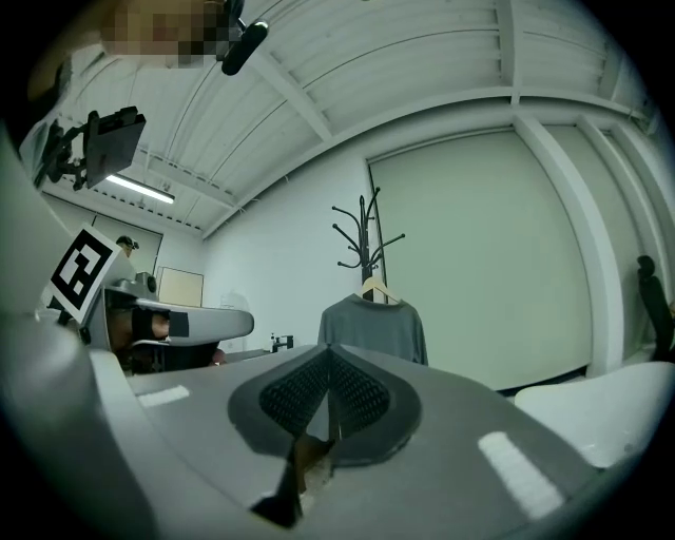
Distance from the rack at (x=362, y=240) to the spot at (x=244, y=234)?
203 centimeters.
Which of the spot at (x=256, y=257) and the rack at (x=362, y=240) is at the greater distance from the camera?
The spot at (x=256, y=257).
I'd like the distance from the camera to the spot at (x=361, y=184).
121 centimeters.
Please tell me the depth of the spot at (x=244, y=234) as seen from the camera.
210 centimeters.
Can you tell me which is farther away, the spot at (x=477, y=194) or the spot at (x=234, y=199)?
The spot at (x=234, y=199).
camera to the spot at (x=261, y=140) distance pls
134 centimeters.
